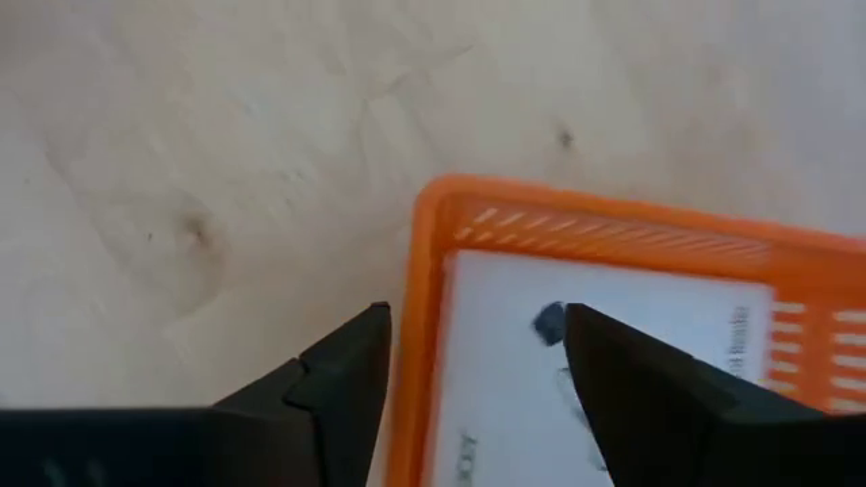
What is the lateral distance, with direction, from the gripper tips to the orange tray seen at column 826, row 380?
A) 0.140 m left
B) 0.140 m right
B)

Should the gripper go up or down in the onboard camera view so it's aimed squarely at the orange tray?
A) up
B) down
B)

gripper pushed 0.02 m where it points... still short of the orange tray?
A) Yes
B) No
A)

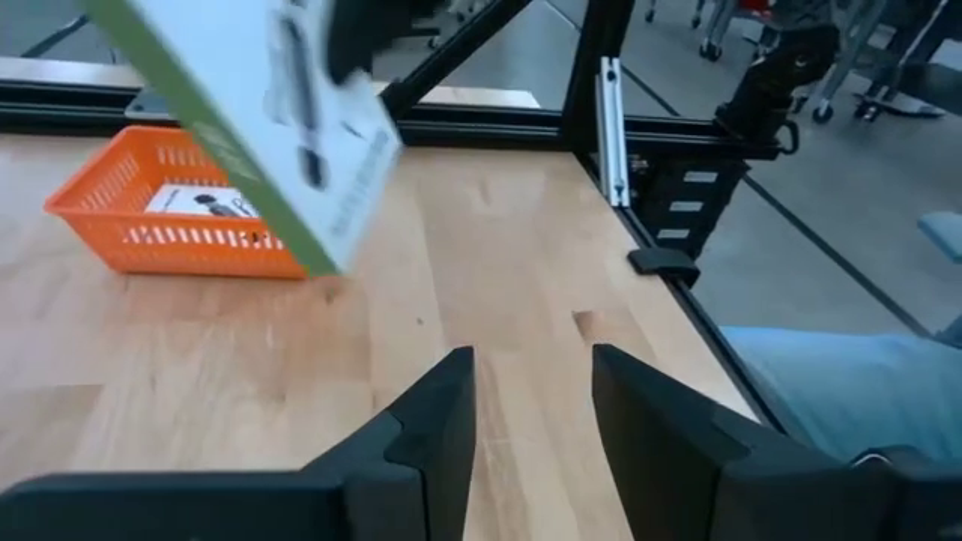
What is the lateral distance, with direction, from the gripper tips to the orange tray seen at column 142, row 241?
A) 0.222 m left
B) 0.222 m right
A)

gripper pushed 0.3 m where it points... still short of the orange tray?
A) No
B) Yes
A)

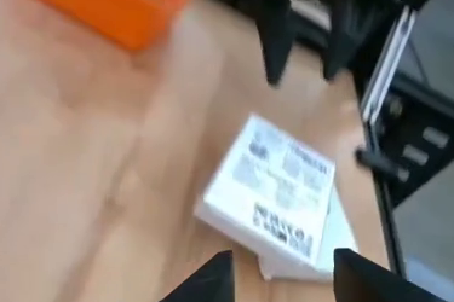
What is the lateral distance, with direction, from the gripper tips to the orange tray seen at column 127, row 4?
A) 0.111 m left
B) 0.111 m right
A)

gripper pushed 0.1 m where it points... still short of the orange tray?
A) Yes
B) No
A)

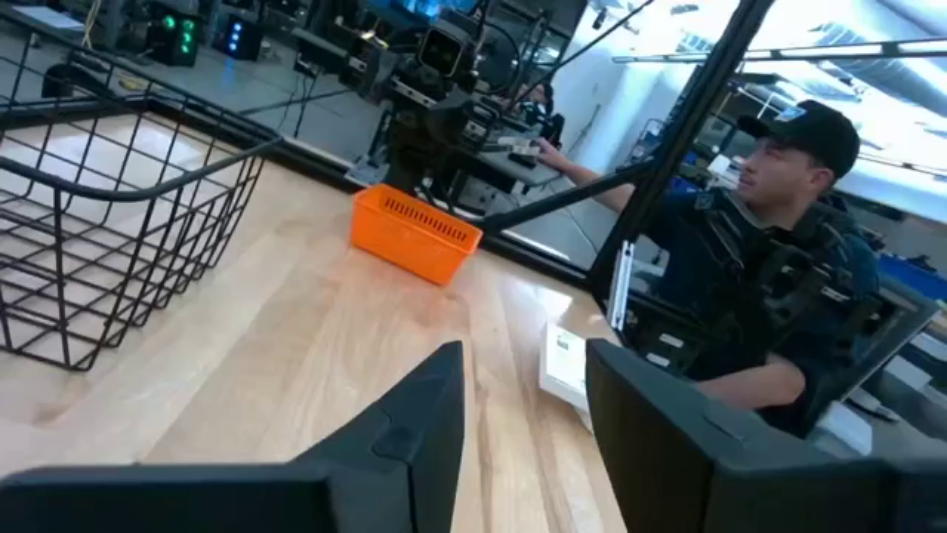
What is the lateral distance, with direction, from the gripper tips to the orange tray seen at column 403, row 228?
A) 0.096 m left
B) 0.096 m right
A)

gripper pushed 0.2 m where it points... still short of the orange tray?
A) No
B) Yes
B)

